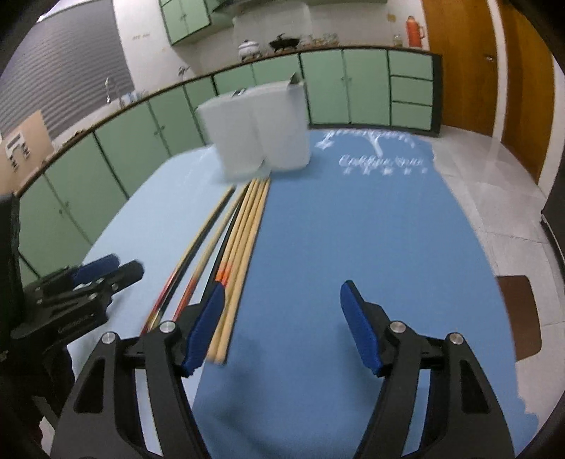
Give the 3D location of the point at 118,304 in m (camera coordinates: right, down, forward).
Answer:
(-0.193, 0.086, 0.188)

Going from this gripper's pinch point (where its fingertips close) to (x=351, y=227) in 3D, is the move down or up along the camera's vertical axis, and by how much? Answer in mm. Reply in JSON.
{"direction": "up", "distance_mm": 40}

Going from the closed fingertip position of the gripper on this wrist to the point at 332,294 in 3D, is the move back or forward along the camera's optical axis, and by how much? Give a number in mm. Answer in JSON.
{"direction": "forward", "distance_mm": 32}

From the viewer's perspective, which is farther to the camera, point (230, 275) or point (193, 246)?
point (193, 246)

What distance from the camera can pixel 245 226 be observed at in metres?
0.232

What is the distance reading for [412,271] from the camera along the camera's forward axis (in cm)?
15.8

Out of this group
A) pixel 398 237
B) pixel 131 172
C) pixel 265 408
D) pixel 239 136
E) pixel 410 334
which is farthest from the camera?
pixel 131 172

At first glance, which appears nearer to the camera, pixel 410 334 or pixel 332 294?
pixel 410 334

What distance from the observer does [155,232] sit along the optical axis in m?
0.271

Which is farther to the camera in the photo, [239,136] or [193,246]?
[239,136]

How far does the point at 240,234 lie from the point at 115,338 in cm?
17.3

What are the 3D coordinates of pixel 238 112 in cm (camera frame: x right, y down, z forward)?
(-6.0, -15.9, 25.6)

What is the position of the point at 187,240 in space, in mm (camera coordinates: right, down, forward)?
(-115, 12, 242)

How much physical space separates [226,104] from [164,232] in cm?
19.2

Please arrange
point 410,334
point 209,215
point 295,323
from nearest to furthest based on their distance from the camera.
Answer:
point 410,334 < point 295,323 < point 209,215

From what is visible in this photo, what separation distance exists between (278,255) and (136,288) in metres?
0.170

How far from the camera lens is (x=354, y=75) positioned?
4.480ft

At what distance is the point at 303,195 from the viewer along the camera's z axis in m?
0.259

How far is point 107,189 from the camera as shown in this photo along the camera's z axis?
3.523 ft

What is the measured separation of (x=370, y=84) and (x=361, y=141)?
157.1 centimetres

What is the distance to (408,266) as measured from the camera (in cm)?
16.2

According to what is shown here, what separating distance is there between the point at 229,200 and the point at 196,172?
15.2cm

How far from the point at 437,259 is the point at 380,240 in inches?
2.34

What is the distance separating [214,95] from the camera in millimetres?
1849

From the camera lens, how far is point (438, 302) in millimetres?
132

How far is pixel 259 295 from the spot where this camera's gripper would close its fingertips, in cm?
5.2

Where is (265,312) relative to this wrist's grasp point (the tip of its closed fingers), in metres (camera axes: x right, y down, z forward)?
(-0.015, 0.027, 0.032)
